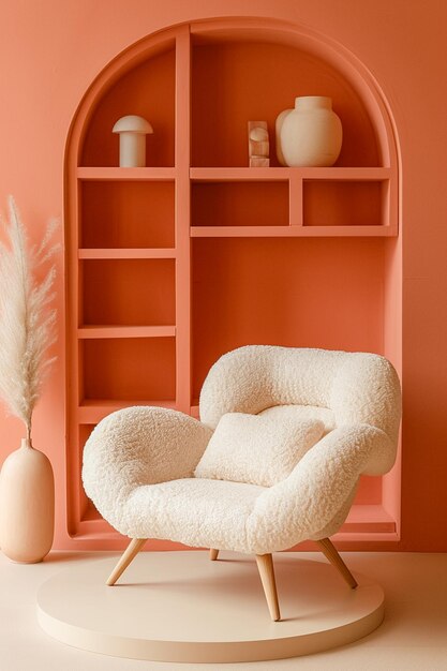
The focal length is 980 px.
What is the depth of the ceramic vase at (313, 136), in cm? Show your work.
Opposite edges: (309, 96), (309, 167)
True span ≈ 28.0 cm
Apparent span = 167 - 96 = 71 px
Distance from the camera = focal length · true span / apparent span = 980 · 28.0 / 71 = 386.5 cm
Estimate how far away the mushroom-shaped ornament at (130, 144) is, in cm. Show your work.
Opposite edges: (132, 114), (132, 167)
True span ≈ 21.1 cm
Apparent span = 167 - 114 = 53 px
Distance from the camera = focal length · true span / apparent span = 980 · 21.1 / 53 = 390.2 cm
